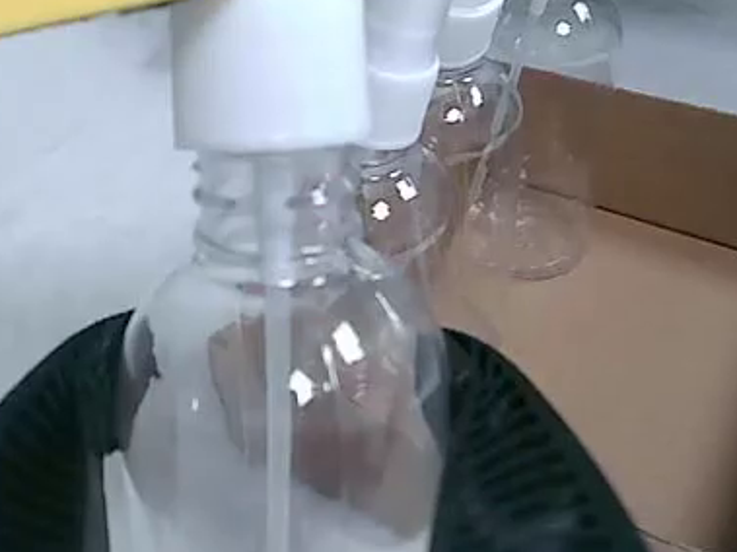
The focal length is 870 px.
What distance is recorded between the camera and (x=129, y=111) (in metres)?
0.380

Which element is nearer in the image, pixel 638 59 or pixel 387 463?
pixel 387 463

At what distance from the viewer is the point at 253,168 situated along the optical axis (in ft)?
0.323

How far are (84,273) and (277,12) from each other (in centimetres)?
24.1

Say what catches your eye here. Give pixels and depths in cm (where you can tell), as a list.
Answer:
- clear bottle (275, 467)
- box floor (710, 379): 29.0 cm

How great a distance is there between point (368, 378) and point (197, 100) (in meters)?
0.040

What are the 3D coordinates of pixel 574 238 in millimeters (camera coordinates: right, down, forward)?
(74, -14, 324)

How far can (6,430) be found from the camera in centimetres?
10.0

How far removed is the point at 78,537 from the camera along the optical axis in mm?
88

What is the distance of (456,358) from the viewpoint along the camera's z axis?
0.403 feet

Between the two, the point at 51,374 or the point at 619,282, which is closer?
the point at 51,374

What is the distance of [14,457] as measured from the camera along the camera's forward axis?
97 millimetres

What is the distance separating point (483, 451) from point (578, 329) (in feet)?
0.675

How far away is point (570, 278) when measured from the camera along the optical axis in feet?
1.040

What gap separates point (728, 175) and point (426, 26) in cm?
18.0

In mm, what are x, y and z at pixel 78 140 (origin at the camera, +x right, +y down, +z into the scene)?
(-125, -58, 366)

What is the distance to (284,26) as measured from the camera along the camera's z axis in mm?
93
